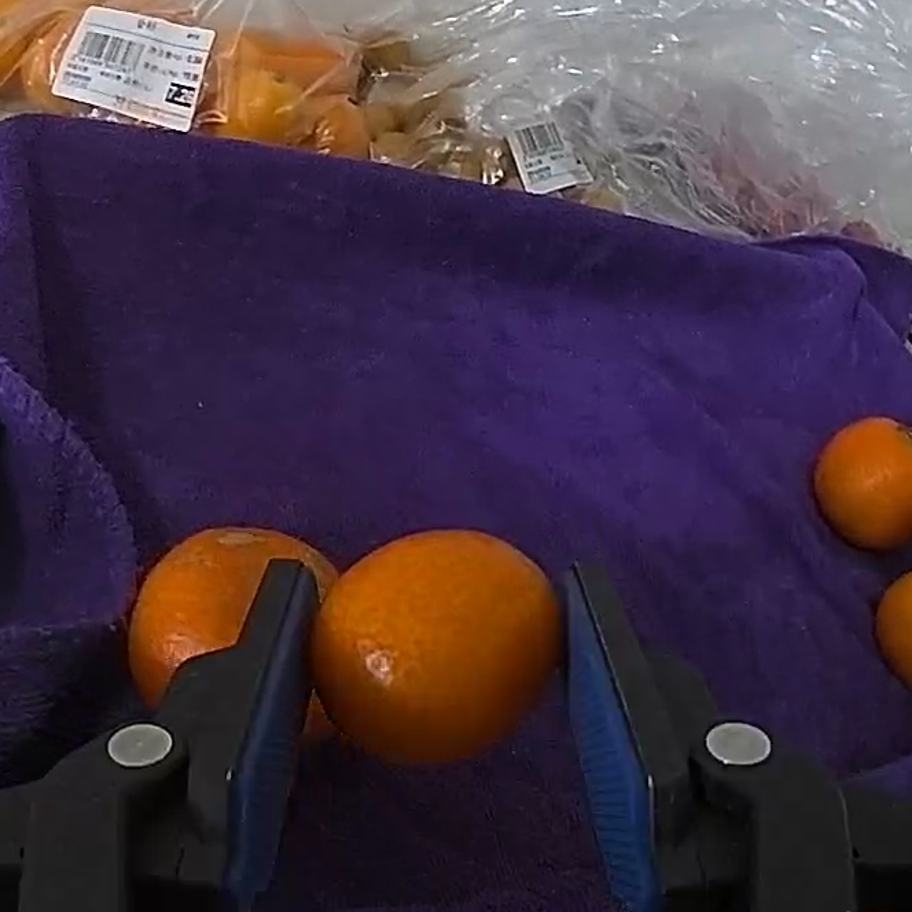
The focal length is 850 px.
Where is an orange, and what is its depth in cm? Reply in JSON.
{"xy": [438, 633], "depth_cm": 10.2}
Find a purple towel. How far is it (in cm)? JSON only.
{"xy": [339, 355], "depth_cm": 22.8}
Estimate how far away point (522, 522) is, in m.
0.206
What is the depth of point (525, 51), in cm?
29.5
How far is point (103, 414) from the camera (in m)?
0.181
